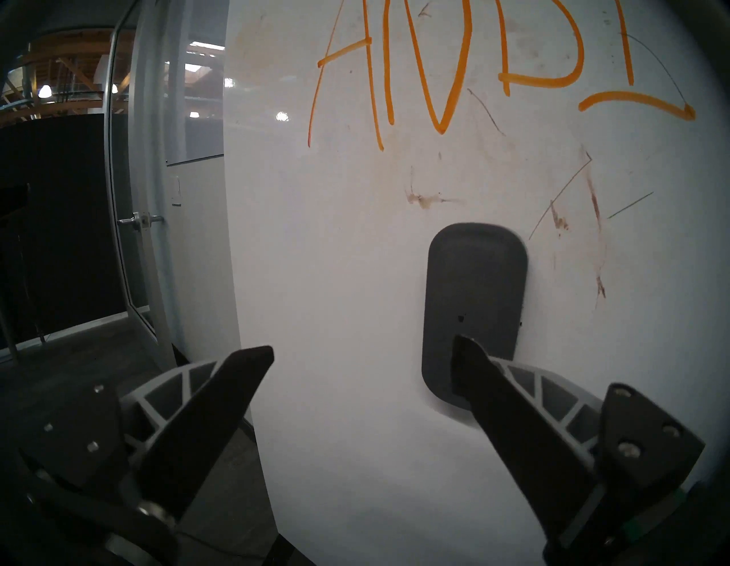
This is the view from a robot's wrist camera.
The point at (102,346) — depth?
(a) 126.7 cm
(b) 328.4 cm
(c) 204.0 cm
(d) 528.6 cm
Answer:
(c)
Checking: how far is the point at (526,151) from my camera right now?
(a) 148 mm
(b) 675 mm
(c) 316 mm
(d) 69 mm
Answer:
(a)
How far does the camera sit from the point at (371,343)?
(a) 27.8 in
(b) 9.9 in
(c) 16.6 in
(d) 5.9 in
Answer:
(b)
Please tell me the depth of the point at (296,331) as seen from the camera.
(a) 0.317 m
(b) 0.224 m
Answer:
(a)
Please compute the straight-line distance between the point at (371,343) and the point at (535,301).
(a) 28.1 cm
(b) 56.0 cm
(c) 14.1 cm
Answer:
(c)
